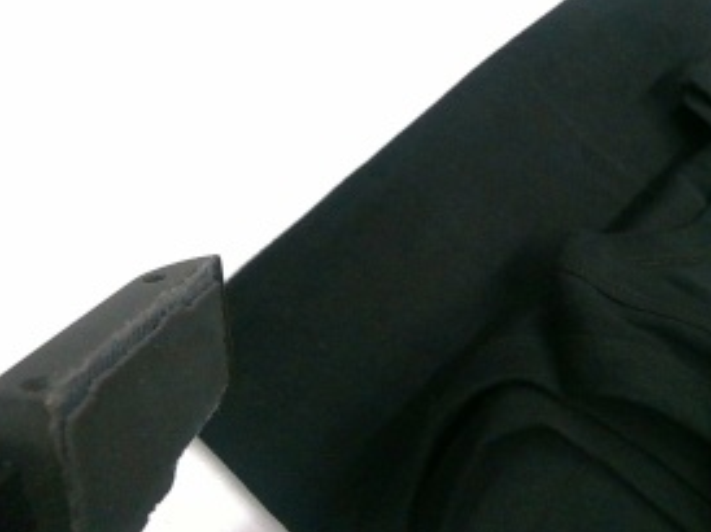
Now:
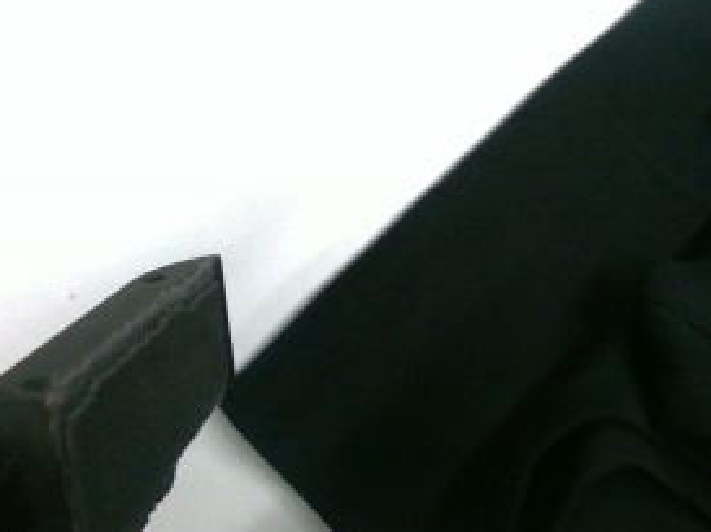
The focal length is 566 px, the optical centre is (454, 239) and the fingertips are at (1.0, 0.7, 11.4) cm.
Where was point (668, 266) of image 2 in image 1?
[582, 236]
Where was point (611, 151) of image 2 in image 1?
[543, 129]
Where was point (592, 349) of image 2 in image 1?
[511, 317]
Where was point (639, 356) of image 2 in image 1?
[551, 322]
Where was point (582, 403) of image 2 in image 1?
[490, 367]
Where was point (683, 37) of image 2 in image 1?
[621, 19]
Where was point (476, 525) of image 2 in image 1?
[389, 484]
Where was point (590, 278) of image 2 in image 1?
[515, 251]
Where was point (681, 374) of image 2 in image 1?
[587, 338]
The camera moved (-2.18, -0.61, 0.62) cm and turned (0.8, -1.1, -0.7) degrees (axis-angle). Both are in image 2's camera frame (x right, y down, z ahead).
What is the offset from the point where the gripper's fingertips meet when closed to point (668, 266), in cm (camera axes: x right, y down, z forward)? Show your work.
In image 1: (582, 236)
Lens distortion: small
With the camera's turn undone = (582, 236) rotated by (-0.8, 1.1, 0.7) degrees = (593, 246)
Parallax in x = 593 - 668 = -75 px
Pixels from centre = 593 - 454 = 139 px
Depth = (focal length · move right - pixels from centre · move ahead) / parallax = (566 · (-2.18) - 139 · 0.62) / (-75) = (-1233.88 - 86.18) / (-75) = -1320.06 / (-75) = 17.6 cm
Right of the camera = (x - centre x) · depth / focal length = (668 - 454) · 17.6 / 566 = 6.7 cm
Down from the camera = (y - centre y) · depth / focal length = (266 - 239) · 17.6 / 566 = 0.8 cm
Offset = (right, down, depth) - fingertips = (6.7, 0.8, 17.6) - (1.0, 0.7, 11.4) = (5.7, 0.1, 6.2) cm
Between the fingers? no
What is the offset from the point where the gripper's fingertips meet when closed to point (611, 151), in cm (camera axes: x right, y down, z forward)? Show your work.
In image 1: (543, 129)
Lens distortion: small
With the camera's turn undone = (543, 129) rotated by (-0.8, 1.1, 0.7) degrees = (555, 138)
Parallax in x = 555 - 611 = -56 px
Pixels from centre = 555 - 454 = 101 px
Depth = (focal length · move right - pixels from centre · move ahead) / parallax = (566 · (-2.18) - 101 · 0.62) / (-56) = (-1233.88 - 62.62) / (-56) = -1296.5 / (-56) = 23.2 cm
Right of the camera = (x - centre x) · depth / focal length = (611 - 454) · 23.2 / 566 = 6.4 cm
Down from the camera = (y - centre y) · depth / focal length = (151 - 239) · 23.2 / 566 = -3.6 cm
Offset = (right, down, depth) - fingertips = (6.4, -3.6, 23.2) - (1.0, 0.7, 11.4) = (5.4, -4.3, 11.8) cm
Between the fingers? no
